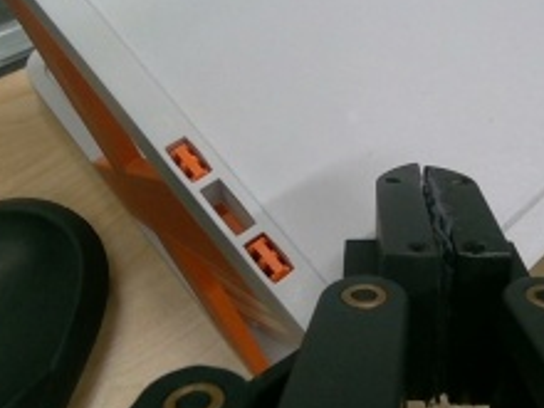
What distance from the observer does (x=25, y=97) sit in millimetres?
328

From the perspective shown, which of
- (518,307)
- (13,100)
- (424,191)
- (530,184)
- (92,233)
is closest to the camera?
(518,307)

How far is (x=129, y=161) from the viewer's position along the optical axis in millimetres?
178

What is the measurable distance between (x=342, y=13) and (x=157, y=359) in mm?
191

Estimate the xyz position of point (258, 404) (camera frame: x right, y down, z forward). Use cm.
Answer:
(-0.1, 2.3, 6.4)

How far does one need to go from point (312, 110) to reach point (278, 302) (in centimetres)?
4.6

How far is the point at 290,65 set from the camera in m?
0.13

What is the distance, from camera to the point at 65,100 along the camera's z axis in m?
0.32

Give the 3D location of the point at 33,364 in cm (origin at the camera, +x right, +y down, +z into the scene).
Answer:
(-9.4, 6.5, 23.6)

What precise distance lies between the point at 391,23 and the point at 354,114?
0.03m

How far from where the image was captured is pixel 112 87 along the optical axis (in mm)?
121

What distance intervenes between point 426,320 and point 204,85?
7.5 centimetres

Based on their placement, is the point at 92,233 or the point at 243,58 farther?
the point at 92,233

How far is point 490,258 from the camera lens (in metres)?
0.07

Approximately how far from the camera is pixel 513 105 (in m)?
0.12

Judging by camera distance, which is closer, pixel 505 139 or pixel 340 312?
pixel 340 312

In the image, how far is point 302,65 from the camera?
0.419ft

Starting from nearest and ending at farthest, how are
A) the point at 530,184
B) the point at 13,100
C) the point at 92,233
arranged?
the point at 530,184
the point at 92,233
the point at 13,100

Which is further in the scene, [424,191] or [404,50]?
[404,50]

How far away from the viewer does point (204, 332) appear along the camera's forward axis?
26.9 cm

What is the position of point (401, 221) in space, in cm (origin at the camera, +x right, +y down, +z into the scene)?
(2.1, 0.3, 8.3)

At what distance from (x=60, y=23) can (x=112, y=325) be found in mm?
176
